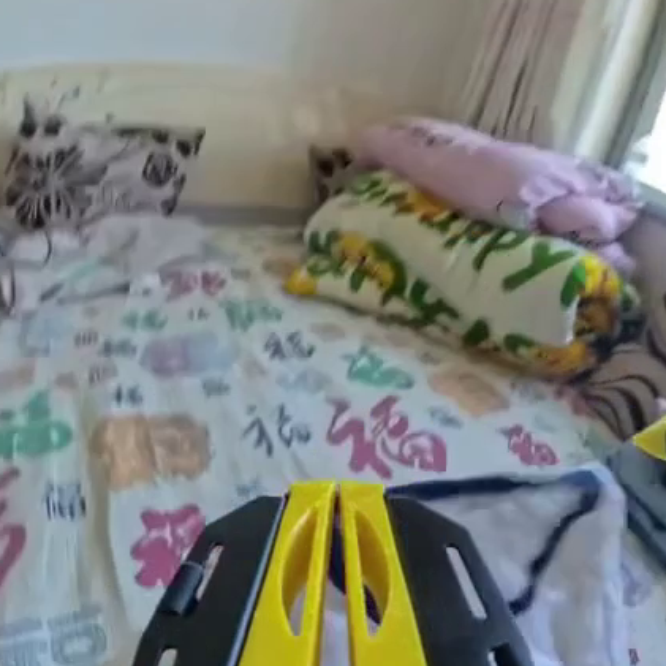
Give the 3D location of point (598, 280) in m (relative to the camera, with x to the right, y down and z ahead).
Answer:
(0.765, -0.196, 1.195)

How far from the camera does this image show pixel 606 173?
4.799 feet

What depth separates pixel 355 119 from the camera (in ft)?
7.34

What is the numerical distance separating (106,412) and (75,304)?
1.822 feet

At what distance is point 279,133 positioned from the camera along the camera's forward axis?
2.10 metres

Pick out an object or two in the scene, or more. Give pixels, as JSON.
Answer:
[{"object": "white short sleeve", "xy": [562, 586]}]

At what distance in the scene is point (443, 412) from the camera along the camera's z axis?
3.383 ft

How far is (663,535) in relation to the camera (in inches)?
28.96

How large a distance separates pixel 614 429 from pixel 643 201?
965 mm

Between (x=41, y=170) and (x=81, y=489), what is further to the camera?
(x=41, y=170)

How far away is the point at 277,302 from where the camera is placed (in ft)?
4.52

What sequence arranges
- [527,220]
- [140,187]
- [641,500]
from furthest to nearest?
[140,187], [527,220], [641,500]

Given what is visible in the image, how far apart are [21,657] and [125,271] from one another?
1189 mm

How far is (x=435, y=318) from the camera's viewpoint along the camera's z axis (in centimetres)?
144.0

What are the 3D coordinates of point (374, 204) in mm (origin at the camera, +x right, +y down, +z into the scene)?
(144, -466, 1617)

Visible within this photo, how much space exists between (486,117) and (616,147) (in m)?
0.62

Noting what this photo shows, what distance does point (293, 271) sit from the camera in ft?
5.44

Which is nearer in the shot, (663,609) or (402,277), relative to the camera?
(663,609)
